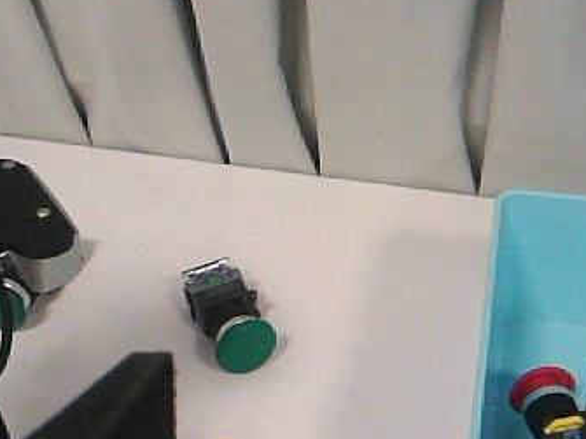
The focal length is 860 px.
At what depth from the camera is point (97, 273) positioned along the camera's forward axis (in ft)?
2.07

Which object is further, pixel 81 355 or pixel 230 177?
pixel 230 177

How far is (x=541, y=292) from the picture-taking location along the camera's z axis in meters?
0.53

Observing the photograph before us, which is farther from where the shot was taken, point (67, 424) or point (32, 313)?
point (32, 313)

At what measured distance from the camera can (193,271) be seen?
576 millimetres

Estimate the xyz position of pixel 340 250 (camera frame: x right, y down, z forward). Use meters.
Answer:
(0.034, 0.023, 0.625)

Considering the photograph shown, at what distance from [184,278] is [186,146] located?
0.469ft

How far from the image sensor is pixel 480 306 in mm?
570

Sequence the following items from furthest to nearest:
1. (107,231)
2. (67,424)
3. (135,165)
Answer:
(135,165), (107,231), (67,424)

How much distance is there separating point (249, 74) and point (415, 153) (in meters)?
0.14

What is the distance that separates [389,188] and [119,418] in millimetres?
591

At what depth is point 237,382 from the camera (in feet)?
1.78

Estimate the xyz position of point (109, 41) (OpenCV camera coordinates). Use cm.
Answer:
(-13.5, -13.2, 65.5)

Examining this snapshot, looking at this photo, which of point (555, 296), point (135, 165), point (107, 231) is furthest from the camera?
point (135, 165)

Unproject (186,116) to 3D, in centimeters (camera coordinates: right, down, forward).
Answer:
(-8.3, -8.1, 69.1)

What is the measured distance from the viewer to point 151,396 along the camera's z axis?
0.341ft

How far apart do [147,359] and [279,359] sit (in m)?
0.45

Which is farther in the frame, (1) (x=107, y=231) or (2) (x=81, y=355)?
(1) (x=107, y=231)

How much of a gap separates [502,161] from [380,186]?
103 millimetres

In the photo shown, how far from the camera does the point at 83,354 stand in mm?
572

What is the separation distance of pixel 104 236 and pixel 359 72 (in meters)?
0.23

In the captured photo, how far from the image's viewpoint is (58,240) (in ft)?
1.05

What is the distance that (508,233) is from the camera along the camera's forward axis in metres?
0.51
